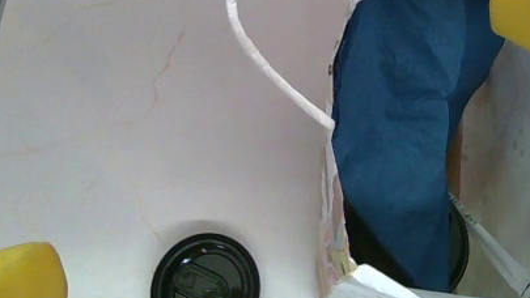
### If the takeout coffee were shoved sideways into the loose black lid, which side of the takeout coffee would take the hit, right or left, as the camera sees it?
Left.

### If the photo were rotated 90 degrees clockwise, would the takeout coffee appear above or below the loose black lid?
Below.

